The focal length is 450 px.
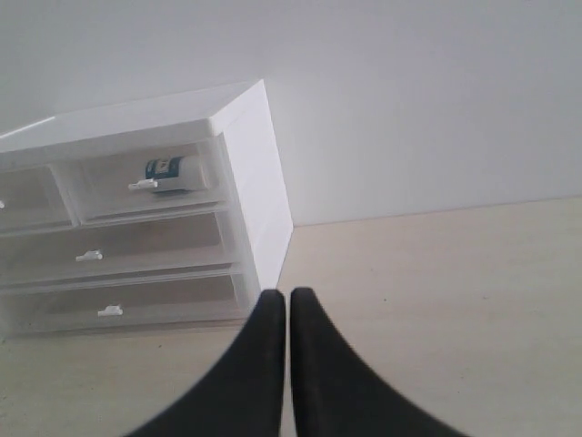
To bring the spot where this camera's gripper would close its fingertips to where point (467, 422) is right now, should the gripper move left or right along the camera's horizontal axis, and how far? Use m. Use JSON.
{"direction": "right", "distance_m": 0.135}

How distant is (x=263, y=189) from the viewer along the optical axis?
1.841 ft

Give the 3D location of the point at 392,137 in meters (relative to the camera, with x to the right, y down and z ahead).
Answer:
(0.146, -0.088, 0.638)

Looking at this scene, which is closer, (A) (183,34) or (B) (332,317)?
(B) (332,317)

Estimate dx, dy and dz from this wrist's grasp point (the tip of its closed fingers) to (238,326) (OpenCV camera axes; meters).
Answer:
(-0.057, 0.112, 0.388)

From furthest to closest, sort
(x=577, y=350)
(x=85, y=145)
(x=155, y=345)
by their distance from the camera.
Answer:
(x=155, y=345)
(x=85, y=145)
(x=577, y=350)

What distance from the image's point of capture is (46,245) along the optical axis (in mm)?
532

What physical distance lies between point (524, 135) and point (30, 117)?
73.2cm

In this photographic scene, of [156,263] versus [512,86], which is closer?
[156,263]

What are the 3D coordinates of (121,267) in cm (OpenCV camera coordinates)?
(-19.1, 7.7, 51.2)

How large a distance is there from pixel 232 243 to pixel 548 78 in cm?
45.2

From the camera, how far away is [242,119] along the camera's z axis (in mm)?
507

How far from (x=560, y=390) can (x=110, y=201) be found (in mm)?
450

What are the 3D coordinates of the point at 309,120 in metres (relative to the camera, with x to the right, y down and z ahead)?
(0.029, -0.113, 0.646)

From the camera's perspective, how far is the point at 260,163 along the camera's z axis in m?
0.561

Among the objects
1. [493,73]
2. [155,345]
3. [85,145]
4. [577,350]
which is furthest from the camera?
[493,73]

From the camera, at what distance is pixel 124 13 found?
62.1 centimetres

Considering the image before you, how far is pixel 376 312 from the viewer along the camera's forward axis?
484mm

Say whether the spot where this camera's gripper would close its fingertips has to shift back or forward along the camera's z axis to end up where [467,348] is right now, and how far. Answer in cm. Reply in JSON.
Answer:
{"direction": "forward", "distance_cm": 29.1}

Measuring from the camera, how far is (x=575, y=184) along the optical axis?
62.9 centimetres

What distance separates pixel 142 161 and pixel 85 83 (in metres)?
0.286

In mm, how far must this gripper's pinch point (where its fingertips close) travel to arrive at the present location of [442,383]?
314

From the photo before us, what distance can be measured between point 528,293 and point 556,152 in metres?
0.247

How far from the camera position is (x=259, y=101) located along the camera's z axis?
1.960ft

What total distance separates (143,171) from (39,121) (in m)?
0.301

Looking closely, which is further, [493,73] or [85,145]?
[493,73]

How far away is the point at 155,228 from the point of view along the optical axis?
1.717 feet
